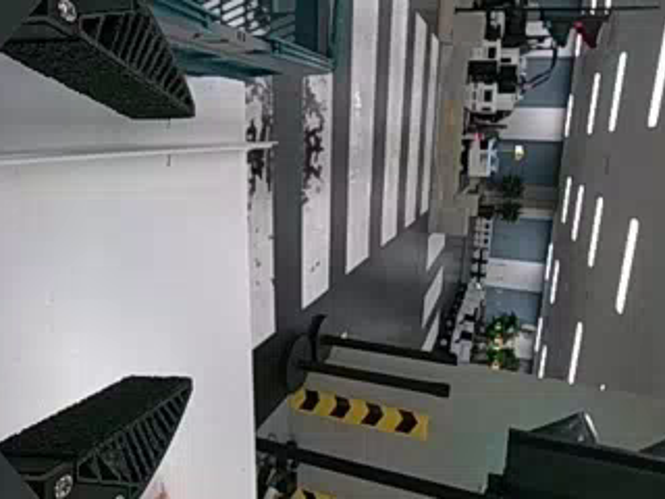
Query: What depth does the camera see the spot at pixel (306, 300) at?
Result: ~107.0 inches
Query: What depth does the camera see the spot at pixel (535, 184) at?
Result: ~537.7 inches
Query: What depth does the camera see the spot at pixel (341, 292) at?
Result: ~129.6 inches
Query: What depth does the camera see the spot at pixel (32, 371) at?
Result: ~13.8 inches
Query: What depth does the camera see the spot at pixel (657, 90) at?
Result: ~199.6 inches
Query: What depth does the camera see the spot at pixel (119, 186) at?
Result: ~16.0 inches
